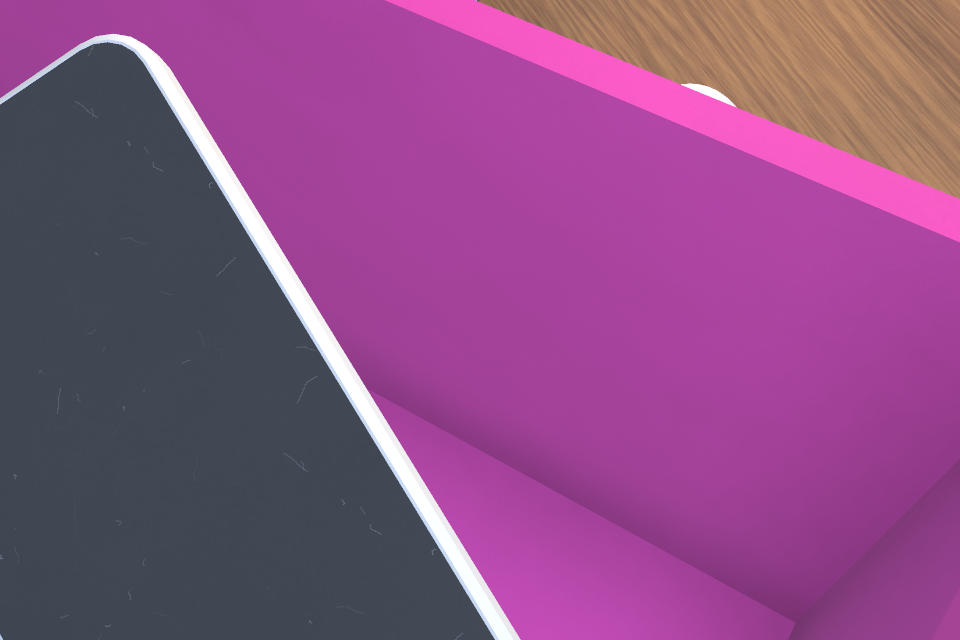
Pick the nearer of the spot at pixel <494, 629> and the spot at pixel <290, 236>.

spot at pixel <494, 629>

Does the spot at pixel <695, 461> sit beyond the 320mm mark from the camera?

No.

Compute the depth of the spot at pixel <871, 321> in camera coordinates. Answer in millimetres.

165

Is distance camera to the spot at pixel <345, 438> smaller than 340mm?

Yes.

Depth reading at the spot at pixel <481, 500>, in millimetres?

300

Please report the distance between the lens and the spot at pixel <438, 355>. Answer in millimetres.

269

